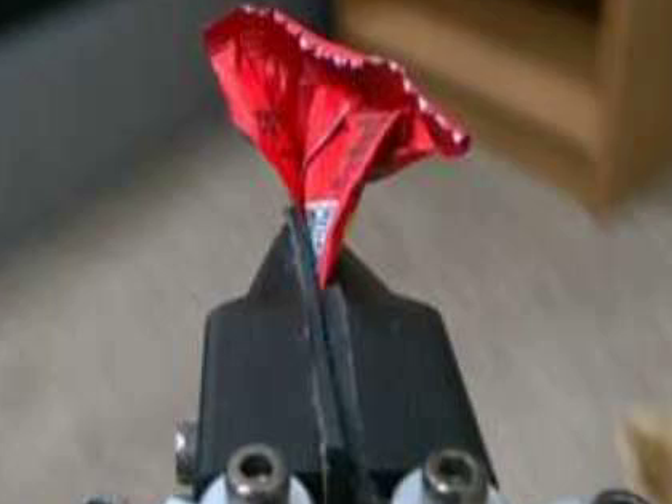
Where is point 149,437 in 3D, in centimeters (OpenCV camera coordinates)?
(-16.7, 12.6, 67.5)

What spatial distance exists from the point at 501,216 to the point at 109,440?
428 mm

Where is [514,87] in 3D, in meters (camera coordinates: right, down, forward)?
(0.185, -0.128, 0.858)

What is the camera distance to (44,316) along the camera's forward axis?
80.3cm

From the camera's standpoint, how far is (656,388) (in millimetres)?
653

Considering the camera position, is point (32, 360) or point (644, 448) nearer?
point (644, 448)

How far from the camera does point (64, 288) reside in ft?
2.734

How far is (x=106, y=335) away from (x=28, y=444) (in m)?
0.122

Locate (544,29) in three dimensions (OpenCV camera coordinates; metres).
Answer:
(0.234, -0.188, 0.930)

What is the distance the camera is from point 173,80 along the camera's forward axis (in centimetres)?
96.6

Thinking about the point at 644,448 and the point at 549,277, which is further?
the point at 549,277

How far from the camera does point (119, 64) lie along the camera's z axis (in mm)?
904

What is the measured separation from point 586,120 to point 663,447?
328 millimetres

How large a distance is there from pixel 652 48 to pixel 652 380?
251 mm

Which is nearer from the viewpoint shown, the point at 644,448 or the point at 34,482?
the point at 644,448

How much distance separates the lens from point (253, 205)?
0.895 meters

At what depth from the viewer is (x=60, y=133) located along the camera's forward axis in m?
0.877

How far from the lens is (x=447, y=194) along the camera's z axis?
862 mm

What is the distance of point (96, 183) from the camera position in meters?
0.937

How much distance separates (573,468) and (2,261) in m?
0.642

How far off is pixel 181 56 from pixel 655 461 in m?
0.654
